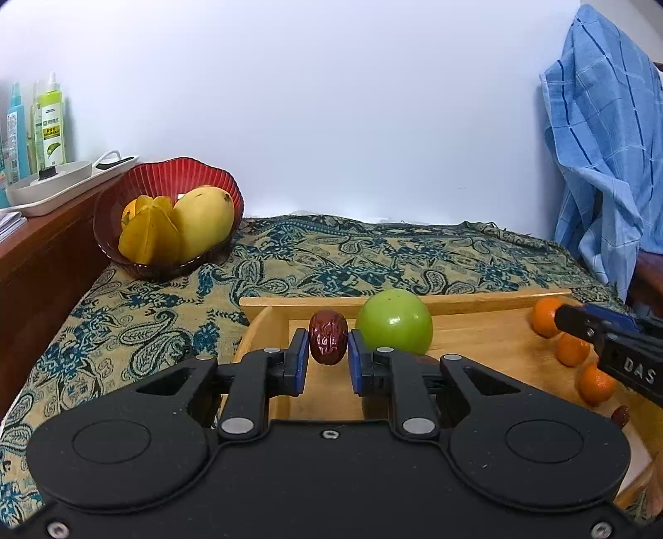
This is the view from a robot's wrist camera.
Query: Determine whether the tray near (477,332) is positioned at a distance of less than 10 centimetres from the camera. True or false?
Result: false
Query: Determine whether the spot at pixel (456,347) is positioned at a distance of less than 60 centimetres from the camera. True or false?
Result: true
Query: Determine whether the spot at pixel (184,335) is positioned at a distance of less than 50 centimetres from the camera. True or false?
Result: true
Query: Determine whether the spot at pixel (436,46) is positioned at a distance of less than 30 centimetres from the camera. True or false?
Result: false
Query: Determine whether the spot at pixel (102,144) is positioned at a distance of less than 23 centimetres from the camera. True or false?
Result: false
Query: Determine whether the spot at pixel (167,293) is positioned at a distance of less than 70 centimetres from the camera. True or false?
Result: true
